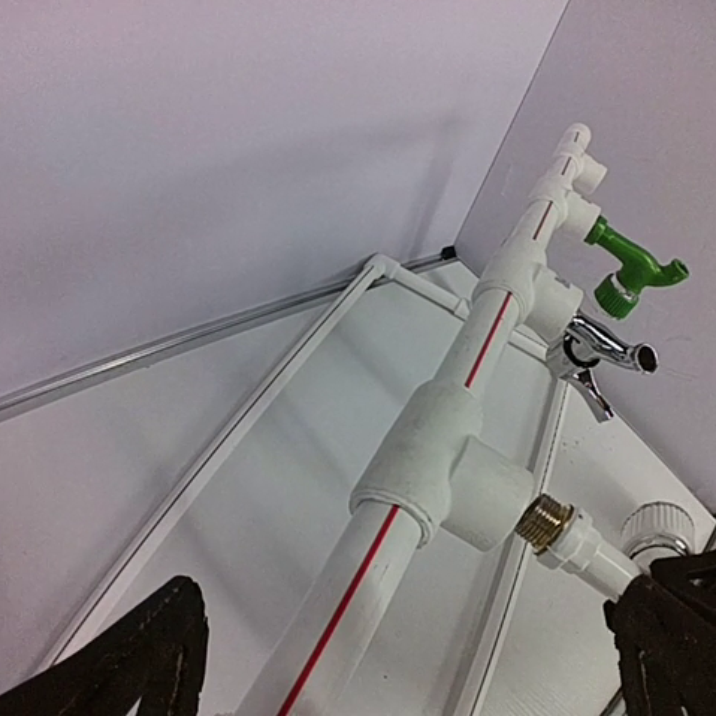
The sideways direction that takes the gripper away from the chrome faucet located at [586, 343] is left.
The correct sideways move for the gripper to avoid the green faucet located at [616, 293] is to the left.
